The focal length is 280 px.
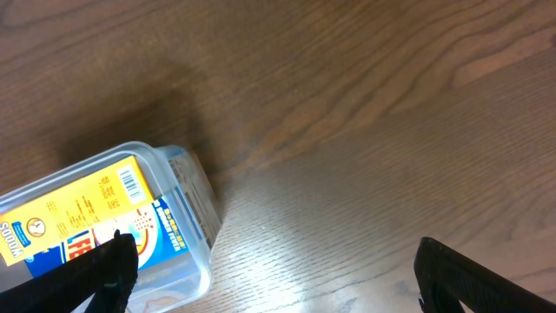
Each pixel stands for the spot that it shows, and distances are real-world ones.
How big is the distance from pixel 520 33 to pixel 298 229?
0.299 m

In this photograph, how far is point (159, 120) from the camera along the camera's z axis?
29.8 centimetres

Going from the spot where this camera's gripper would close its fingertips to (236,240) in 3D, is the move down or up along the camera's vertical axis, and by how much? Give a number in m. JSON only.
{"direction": "down", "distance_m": 0.060}

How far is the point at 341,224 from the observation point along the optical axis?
30.9 centimetres

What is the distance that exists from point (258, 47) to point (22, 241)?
26.6 cm

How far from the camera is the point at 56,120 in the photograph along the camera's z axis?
0.986ft

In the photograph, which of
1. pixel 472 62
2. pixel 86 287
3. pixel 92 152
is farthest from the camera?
pixel 92 152

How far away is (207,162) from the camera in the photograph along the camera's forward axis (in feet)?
0.995

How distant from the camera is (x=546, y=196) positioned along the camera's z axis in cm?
29.9

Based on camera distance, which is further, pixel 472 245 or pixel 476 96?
pixel 472 245

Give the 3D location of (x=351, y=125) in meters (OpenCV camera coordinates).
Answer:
(0.079, -0.031, 0.294)

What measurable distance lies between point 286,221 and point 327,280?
84 millimetres

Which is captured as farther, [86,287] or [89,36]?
[89,36]

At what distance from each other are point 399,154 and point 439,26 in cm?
13.2

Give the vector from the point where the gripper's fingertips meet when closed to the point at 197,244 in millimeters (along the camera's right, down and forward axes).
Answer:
(-60, 34, 123)

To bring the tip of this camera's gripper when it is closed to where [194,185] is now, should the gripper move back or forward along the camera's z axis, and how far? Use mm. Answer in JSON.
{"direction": "forward", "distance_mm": 164}

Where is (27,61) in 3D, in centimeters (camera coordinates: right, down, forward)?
(-26.0, -9.8, 29.2)

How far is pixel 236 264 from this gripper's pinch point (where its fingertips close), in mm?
246

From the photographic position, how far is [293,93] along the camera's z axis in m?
0.291

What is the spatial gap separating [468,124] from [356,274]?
0.658 feet

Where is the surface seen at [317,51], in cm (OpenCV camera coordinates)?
(4.3, -10.5, 28.4)

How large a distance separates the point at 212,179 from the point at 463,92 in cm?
27.7

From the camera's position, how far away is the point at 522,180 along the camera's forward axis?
29.7cm

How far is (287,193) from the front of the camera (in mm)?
306

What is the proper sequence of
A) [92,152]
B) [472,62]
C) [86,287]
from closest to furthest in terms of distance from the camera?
[86,287]
[472,62]
[92,152]

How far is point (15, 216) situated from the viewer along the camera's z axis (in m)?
0.223

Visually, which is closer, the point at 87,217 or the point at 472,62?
the point at 87,217
